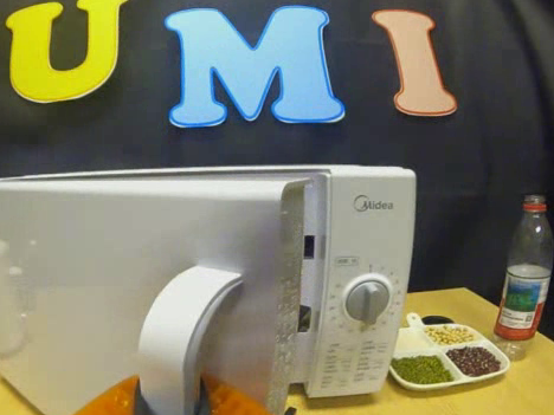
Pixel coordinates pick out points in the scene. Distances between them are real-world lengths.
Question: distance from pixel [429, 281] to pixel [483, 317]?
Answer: 27.3 cm

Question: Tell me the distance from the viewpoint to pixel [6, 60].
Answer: 66.1 cm

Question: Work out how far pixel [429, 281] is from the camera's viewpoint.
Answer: 77.0 cm

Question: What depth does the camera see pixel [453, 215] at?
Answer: 77.6 cm

